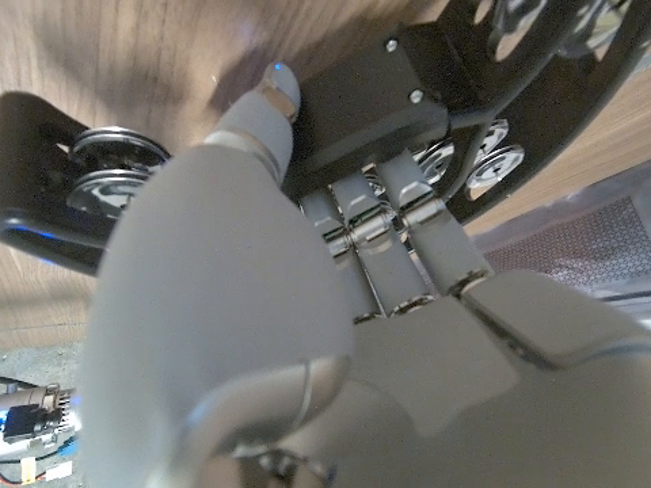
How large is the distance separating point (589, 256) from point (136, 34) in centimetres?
52.0

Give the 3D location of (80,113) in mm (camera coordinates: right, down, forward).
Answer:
(-125, -61, 154)

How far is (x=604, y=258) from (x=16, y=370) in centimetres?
107.5

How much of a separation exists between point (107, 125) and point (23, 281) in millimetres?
285

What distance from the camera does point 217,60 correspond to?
145 millimetres

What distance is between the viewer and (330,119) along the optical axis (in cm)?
11.3

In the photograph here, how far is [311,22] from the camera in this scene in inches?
5.47

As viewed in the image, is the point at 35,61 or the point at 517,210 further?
the point at 517,210

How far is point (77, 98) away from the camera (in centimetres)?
14.7

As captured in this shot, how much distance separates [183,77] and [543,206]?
1.720ft

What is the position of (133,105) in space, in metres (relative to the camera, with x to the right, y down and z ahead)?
(-0.100, -0.066, 0.157)

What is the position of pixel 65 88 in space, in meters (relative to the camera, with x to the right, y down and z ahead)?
(-0.122, -0.067, 0.141)

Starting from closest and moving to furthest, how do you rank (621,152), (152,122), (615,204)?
1. (152,122)
2. (621,152)
3. (615,204)

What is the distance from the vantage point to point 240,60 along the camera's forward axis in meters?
0.148

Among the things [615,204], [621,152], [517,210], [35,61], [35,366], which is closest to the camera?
[35,61]

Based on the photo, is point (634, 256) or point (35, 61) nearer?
point (35, 61)

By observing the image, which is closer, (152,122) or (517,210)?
(152,122)

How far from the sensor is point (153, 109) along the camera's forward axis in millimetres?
162

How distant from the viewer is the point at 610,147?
338 mm

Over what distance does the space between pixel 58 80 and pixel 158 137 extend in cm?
4.9

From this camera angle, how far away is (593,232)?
41.1cm

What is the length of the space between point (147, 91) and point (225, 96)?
0.124 ft

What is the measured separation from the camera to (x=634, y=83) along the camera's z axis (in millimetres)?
238
